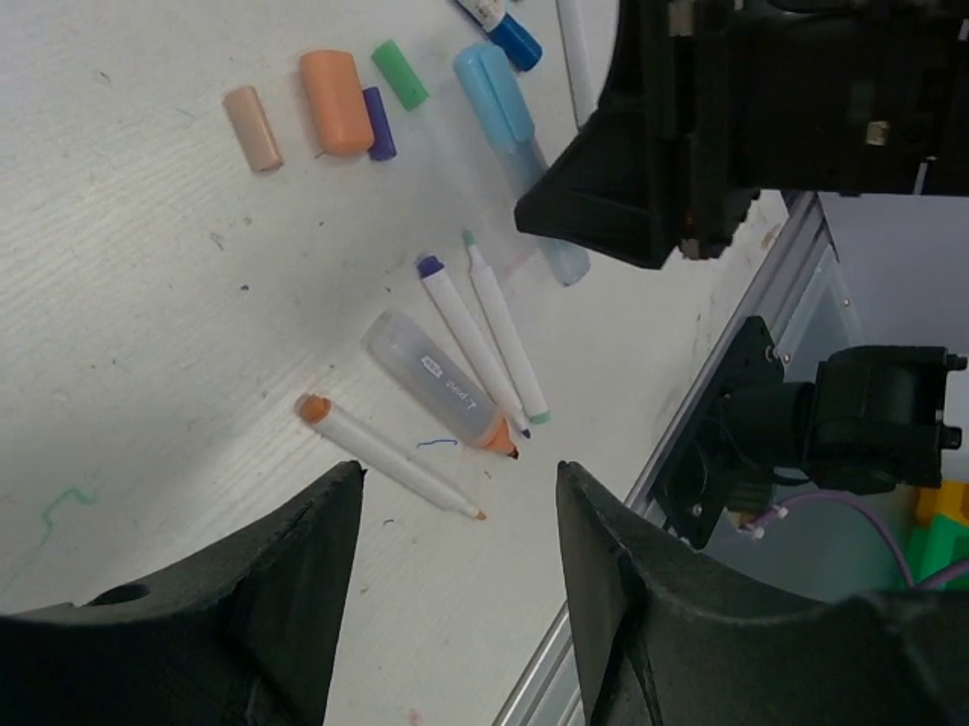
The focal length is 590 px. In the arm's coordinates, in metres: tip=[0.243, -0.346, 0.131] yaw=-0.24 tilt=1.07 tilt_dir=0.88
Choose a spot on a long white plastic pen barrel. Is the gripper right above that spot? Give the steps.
Long white plastic pen barrel: at (324, 416)
Spot straight below the gripper: (284, 442)
Gap right in the image ≈ 0.013 m
Gap up in the image ≈ 0.010 m
Image right, in the arm's axes = (cos(yaw), sin(yaw)) = (cos(-0.24), sin(-0.24)) = (0.971, -0.238)
Image up, in the arm's axes = (-sin(yaw), cos(yaw)) = (0.238, 0.971)
Move = gap right × image right + gap up × image up = 0.013 × (0.971, -0.238) + 0.010 × (0.238, 0.971) = (0.015, 0.007) m
Goal = tip + move = (0.243, -0.346) + (0.015, 0.007) = (0.258, -0.339) m
Distance to move = √(0.015² + 0.007²) = 0.017 m
Lined up (within 0.02 m)? 0.017 < 0.02, so yes
